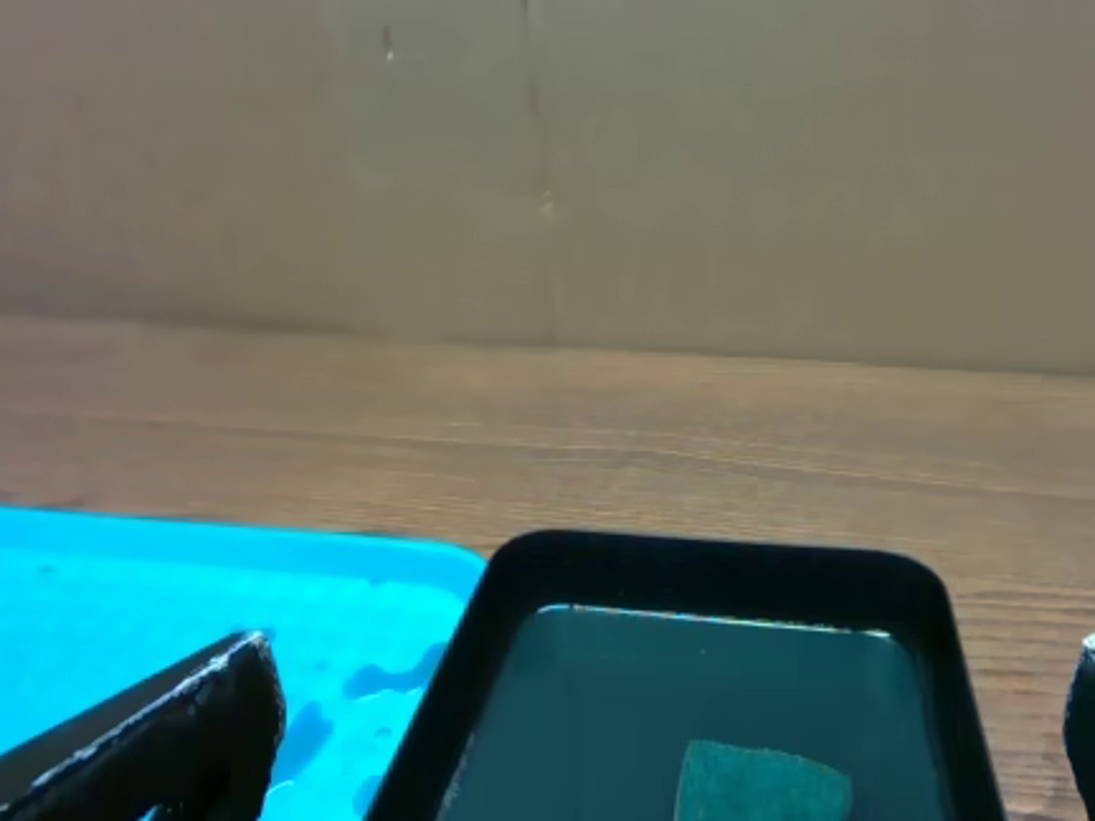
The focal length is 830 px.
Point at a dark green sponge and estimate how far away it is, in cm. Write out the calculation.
Pixel: (759, 784)
Edges: (678, 788), (850, 788)
Size in pixels = 850 - 678 = 172 px
Real size ≈ 5.4 cm
Depth = focal length * real size / size in pixels = 830 * 5.4 / 172 = 26.1 cm
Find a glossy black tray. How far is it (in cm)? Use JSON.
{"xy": [703, 568], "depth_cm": 35.8}
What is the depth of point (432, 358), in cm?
63.8
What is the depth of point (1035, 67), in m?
0.520
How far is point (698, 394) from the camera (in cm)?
58.0
